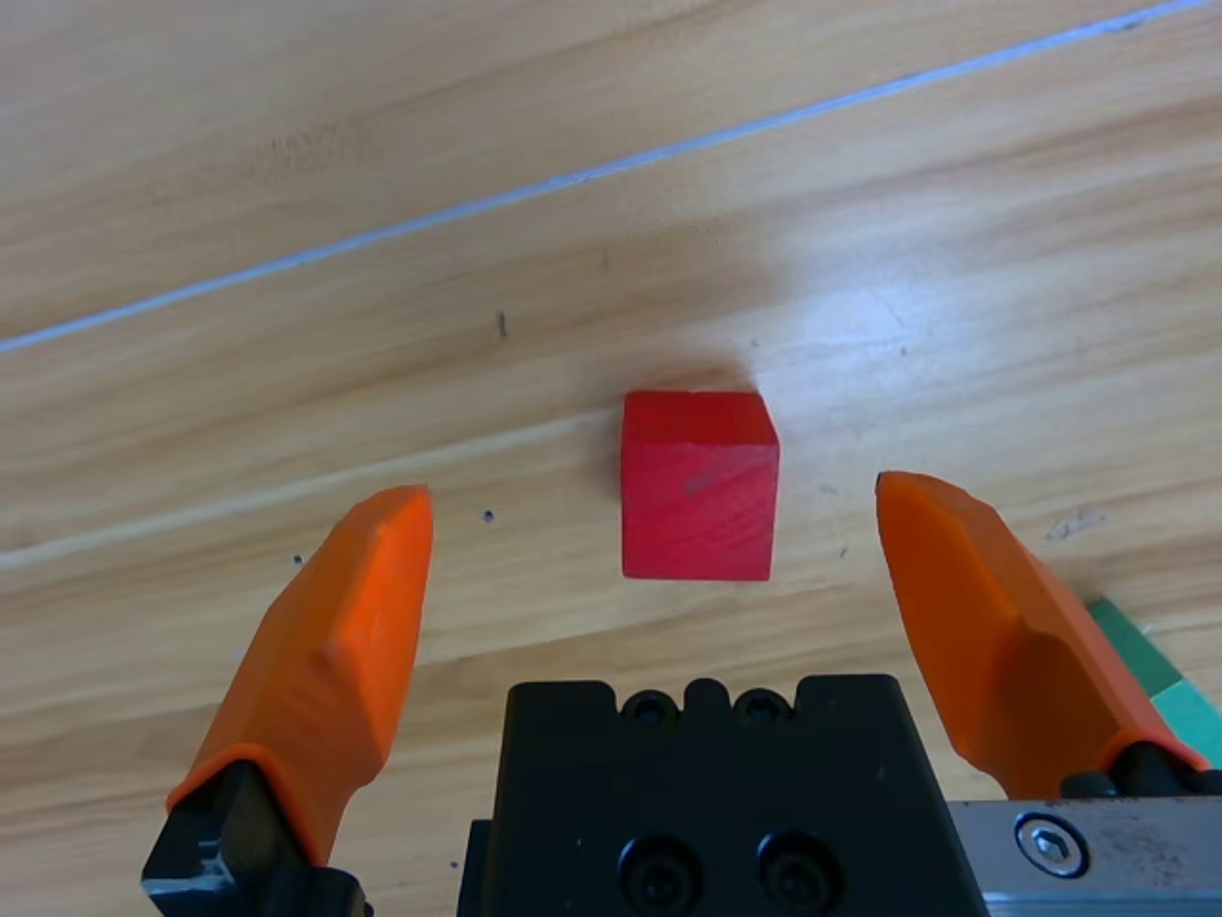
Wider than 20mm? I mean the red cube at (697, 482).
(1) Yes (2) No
1
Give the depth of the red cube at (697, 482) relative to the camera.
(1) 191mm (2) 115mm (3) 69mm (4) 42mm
1
